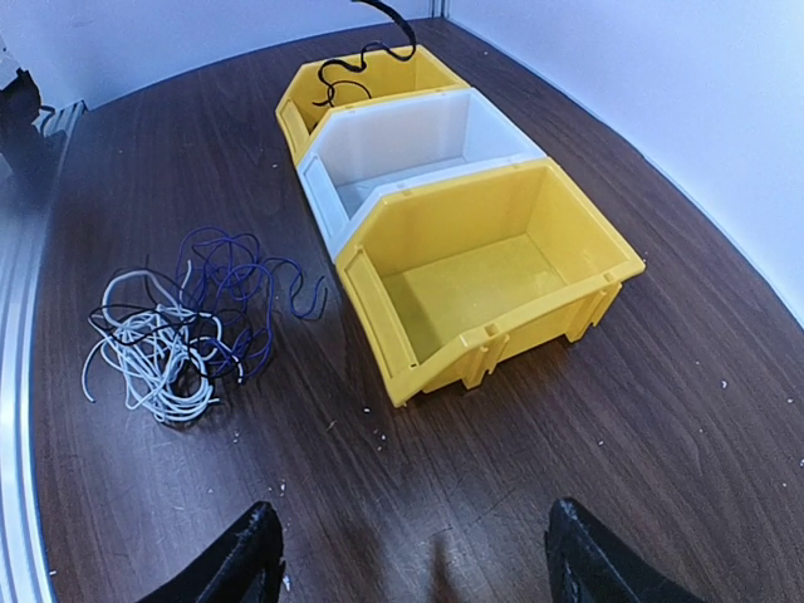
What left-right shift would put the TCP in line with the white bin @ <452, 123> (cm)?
4.0 centimeters right, approximately.
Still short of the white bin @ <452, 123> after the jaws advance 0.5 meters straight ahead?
no
